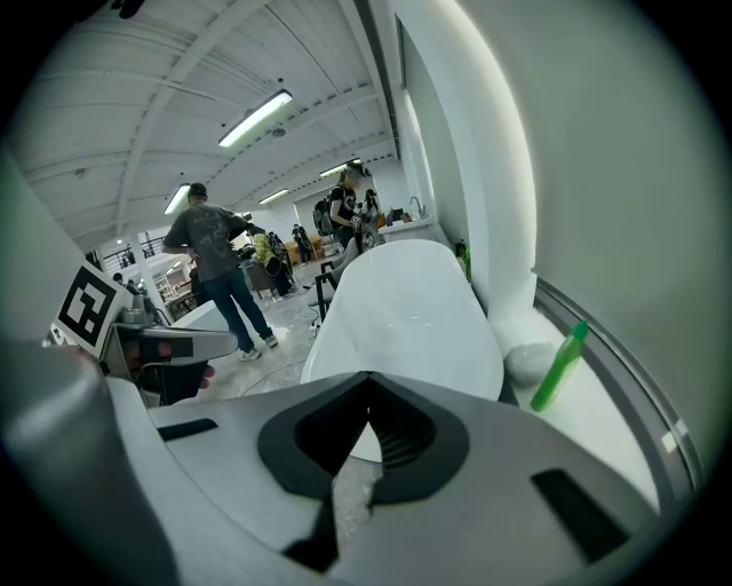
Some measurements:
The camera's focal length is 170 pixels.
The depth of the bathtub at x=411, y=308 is 1.17 meters.
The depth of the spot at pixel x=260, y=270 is 3.00 meters.
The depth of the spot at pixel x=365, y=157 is 3.98 meters.
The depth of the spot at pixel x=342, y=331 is 0.77 meters.
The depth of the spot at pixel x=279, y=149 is 2.54 meters.
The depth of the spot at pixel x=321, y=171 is 3.83 meters.
